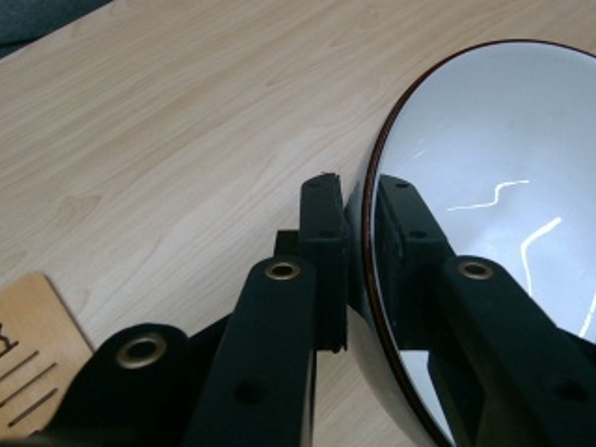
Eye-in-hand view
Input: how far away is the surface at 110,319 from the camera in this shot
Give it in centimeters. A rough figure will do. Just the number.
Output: 30
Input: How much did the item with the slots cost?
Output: The photo doesn't show a price, so I can't tell what it cost.
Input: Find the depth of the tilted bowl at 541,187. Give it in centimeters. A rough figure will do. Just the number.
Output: 17
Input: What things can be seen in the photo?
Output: A black gripper, a white bowl with a dark brown rim, and part of a slotted wooden item are on or above a light wood-grain surface.
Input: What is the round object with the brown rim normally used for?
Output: Holding or serving food
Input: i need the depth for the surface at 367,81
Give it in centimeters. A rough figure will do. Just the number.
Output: 37
